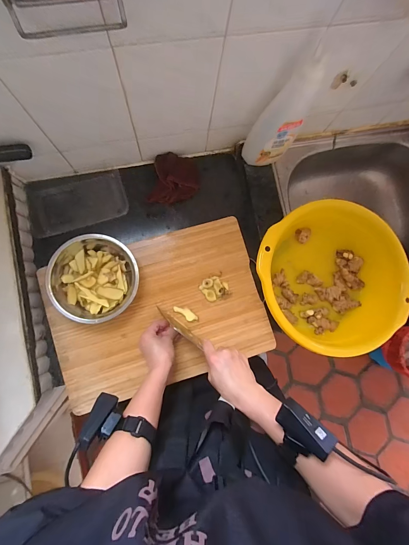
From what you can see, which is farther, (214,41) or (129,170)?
(129,170)

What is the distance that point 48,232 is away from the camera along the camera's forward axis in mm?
578

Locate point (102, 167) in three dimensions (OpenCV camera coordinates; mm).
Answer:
(-225, -234, 587)

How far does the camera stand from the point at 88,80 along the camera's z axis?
1.309 ft

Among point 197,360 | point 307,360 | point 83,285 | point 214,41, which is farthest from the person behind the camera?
point 307,360

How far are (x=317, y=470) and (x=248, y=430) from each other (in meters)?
0.096

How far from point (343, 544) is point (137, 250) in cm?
52.4

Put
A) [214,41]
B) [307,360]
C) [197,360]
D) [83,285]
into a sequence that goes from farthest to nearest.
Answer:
[307,360] → [197,360] → [83,285] → [214,41]

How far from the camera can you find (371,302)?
577mm

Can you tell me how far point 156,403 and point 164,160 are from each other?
0.494 metres

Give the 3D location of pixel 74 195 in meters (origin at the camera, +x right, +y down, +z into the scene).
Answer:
(-0.291, -0.173, 0.592)

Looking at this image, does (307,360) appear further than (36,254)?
Yes

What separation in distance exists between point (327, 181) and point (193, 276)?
0.572 meters

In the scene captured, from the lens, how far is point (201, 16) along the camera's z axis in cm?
33.1

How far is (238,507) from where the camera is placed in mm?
229

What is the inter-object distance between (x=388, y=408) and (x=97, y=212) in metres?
1.695

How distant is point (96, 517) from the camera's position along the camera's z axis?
8.41 inches

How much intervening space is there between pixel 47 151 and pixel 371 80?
0.637m

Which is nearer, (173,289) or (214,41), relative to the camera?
(214,41)

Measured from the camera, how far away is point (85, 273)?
20.11 inches

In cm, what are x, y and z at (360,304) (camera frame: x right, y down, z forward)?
(34.7, 7.0, 58.9)

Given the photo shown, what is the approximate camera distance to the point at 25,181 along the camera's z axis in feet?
1.866

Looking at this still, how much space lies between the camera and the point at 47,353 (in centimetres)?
55.2
